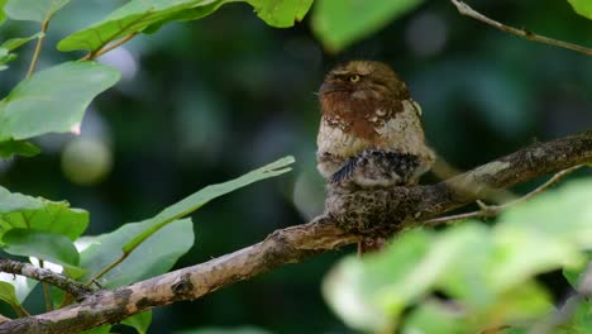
| nearer the camera, the frogmouth bird or the green leaf at [206, 197] | The green leaf |
| estimated width of the frogmouth bird | 0.1 m |
